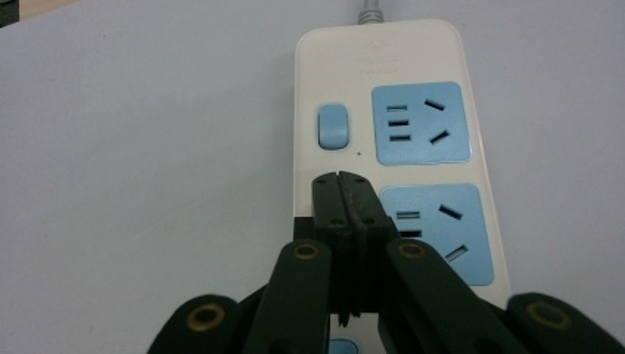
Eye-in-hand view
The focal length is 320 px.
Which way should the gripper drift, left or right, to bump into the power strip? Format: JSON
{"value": "right"}
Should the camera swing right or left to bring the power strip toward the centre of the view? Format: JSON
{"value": "right"}
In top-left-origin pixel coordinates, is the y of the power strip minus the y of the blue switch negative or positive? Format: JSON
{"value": "negative"}
